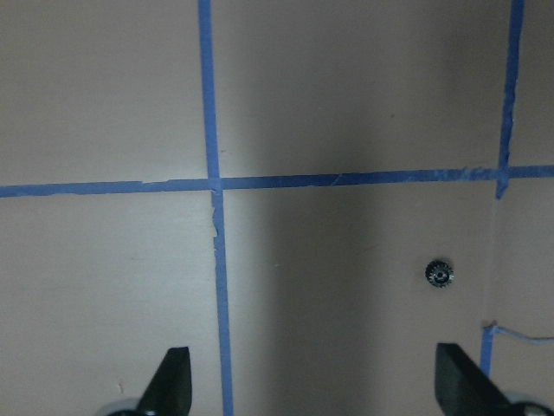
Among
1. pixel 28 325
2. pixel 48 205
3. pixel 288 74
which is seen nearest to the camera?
pixel 288 74

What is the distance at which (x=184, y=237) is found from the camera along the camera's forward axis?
35.8 centimetres

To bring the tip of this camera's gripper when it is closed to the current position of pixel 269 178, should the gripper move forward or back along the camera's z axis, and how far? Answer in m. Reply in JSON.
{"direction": "forward", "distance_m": 0.185}

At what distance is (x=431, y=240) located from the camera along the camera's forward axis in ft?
1.16

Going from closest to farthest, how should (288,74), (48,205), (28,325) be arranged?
(288,74), (48,205), (28,325)

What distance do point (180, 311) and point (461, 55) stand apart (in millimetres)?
327

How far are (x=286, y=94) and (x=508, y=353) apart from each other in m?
0.31

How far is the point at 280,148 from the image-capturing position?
0.34 meters

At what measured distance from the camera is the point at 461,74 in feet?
1.06

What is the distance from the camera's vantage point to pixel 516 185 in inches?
13.41

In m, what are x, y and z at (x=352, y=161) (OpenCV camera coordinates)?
(0.062, -0.041, 0.340)

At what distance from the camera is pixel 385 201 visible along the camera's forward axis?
1.136 ft

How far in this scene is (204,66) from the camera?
1.077 feet

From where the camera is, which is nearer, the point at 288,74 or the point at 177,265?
the point at 288,74

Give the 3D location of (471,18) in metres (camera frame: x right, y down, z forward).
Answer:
(0.152, -0.151, 0.316)

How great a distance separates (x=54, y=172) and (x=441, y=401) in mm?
342

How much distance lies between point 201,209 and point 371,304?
176 millimetres

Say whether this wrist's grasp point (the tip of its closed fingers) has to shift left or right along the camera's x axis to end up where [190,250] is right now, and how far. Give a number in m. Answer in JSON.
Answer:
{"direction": "left", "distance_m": 0.093}

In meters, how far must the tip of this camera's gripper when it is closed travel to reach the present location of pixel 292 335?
0.22

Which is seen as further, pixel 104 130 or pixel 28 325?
pixel 28 325

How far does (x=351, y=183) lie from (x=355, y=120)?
0.05 m

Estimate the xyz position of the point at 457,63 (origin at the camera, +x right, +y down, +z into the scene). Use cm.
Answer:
(14.3, -11.7, 32.3)

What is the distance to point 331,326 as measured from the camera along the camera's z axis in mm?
371

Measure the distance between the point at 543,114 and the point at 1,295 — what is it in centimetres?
50.4

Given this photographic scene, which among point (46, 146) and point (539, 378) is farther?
point (539, 378)

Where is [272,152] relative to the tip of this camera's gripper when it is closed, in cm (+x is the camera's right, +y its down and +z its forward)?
(-1.8, -10.6, 18.1)

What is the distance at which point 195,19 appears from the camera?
12.66 inches
